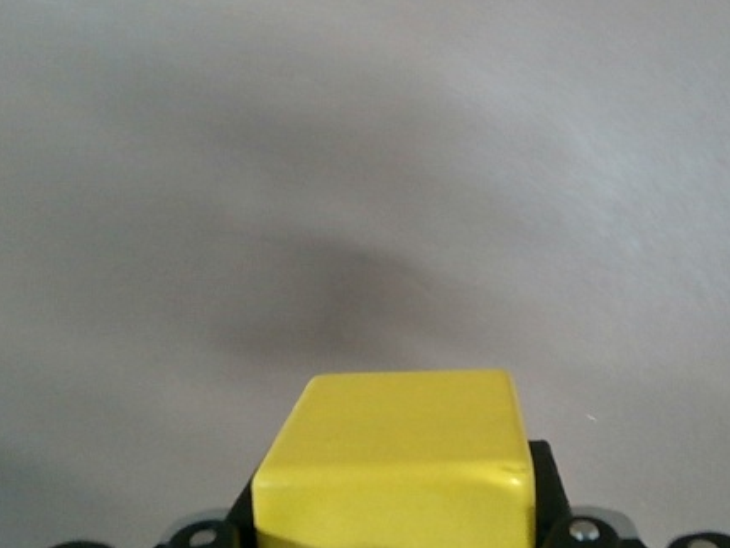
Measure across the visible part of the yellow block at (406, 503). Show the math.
Real size ≈ 5.0 cm
Edges: (254, 503), (533, 503)
Apparent size = 533 − 254 = 279 px
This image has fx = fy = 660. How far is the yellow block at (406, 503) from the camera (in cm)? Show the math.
Depth = focal length × real size ÷ apparent size = 660 × 5.0 ÷ 279 = 11.8 cm
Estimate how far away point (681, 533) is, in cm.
29.9
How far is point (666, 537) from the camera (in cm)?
30.0
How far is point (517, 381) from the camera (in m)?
0.290
